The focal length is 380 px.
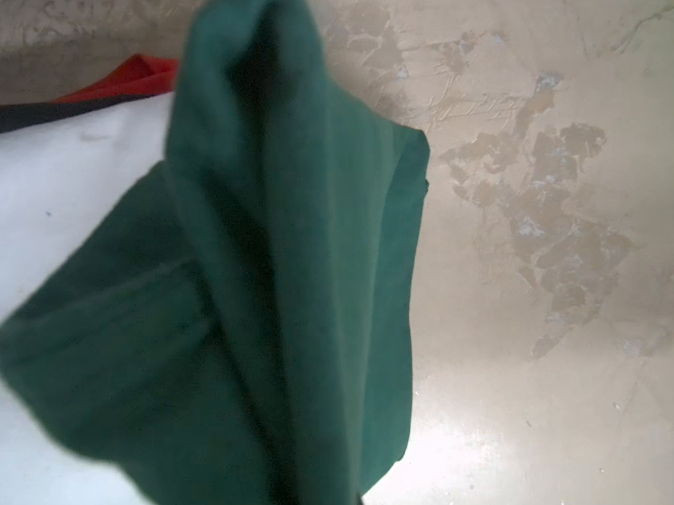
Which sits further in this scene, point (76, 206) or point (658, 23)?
point (658, 23)

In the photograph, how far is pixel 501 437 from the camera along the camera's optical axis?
1.037 ft

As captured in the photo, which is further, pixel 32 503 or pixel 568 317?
pixel 568 317

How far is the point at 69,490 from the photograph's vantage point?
195 millimetres

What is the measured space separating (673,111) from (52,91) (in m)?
0.458

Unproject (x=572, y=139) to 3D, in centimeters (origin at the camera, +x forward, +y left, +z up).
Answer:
(30.9, -18.1, 8.1)

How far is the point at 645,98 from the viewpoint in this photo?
1.043 feet

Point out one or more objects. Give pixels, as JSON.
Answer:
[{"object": "red t-shirt", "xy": [139, 75]}]

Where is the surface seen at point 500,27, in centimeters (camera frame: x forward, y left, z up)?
(29.4, -11.9, 15.5)

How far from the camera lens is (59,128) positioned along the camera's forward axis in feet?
0.598

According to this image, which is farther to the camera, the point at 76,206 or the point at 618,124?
the point at 618,124

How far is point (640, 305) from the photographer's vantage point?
1.082 feet

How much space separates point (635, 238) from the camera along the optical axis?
325 mm

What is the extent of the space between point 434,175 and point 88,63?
0.809 feet

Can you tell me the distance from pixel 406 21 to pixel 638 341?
0.305 meters

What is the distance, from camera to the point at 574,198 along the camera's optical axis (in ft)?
1.028

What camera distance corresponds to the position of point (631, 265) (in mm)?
326
